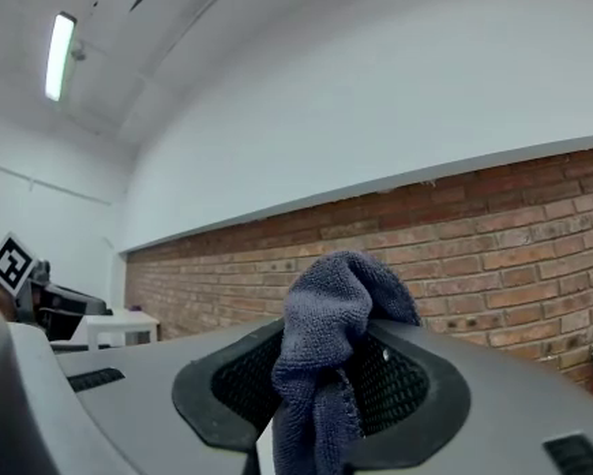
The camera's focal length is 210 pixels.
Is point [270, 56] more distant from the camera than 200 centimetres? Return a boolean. false
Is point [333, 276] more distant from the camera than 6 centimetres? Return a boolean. true
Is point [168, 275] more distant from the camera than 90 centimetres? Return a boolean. true
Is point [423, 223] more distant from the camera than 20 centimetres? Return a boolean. true
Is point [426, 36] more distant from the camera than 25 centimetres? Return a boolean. true
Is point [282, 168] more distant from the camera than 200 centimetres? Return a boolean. false
